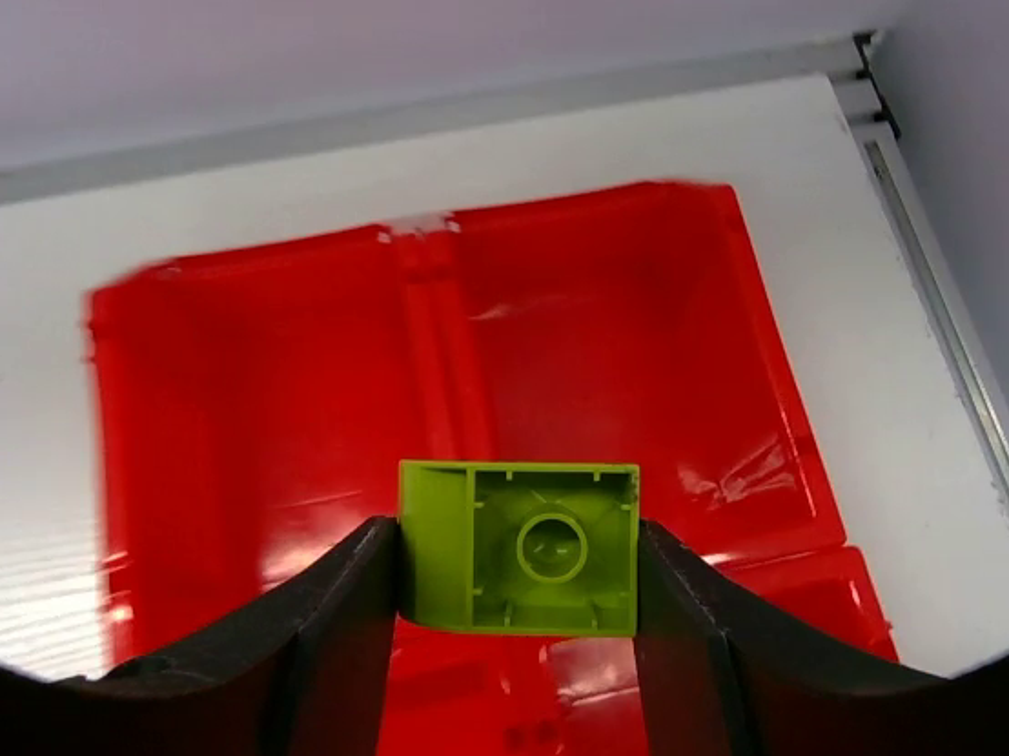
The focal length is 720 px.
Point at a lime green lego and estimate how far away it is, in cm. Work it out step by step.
Position in the image: (523, 547)
Opposite edges: (517, 632), (520, 463)
Size in the image = √((520 - 517)² + (632 - 463)²) = 169 px
True size ≈ 3.0 cm
Distance from the camera = focal length · true size / size in the image = 720 · 3.0 / 169 = 12.8 cm
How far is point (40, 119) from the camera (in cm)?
34.9
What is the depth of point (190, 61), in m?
0.337
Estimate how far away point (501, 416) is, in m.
0.321
